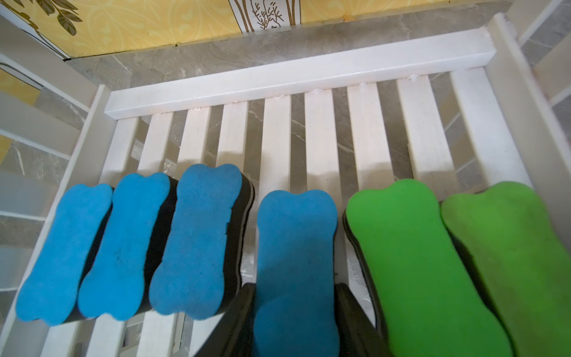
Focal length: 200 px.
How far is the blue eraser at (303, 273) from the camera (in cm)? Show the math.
Actual size ≈ 3.3 cm
Opposite edges: (257, 273), (333, 273)
Apparent size = 333 - 257 = 76 px
Distance = focal length * actual size / apparent size = 200 * 3.3 / 76 = 8.7 cm
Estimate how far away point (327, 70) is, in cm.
13.9
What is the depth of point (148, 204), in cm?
11.4
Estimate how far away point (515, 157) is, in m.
0.11
